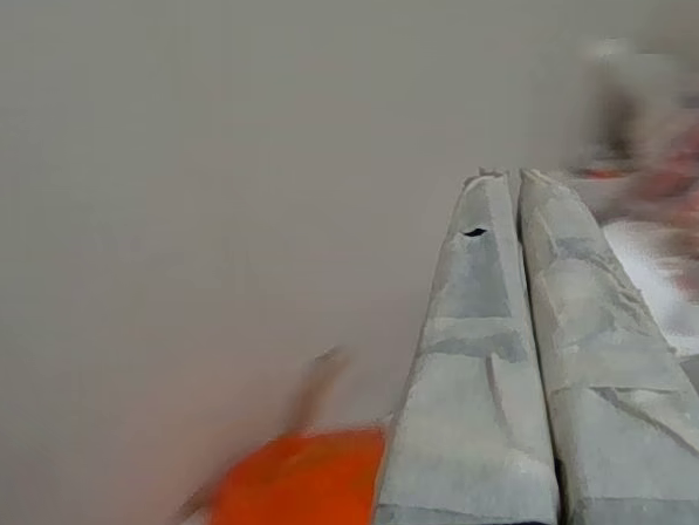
The Euclidean distance from the pale wall at column 49, row 95 to the surface at column 508, row 154 measures 62.5 centimetres.
As the crow flies, the surface at column 350, row 285 to the surface at column 665, row 170 is 57.8 centimetres.
The pale wall at column 49, row 95 lies at roughly 40.5 centimetres from the camera.
The surface at column 508, row 154 appears at a camera distance of 92.1 centimetres.
Along the camera's viewing axis, the surface at column 350, row 285 is 71.5 centimetres out.
The camera sees the surface at column 252, row 20 at a depth of 49.9 centimetres.
Relative to the camera, the surface at column 384, row 347 is deeper than the surface at column 310, row 292 by 15.4 centimetres.
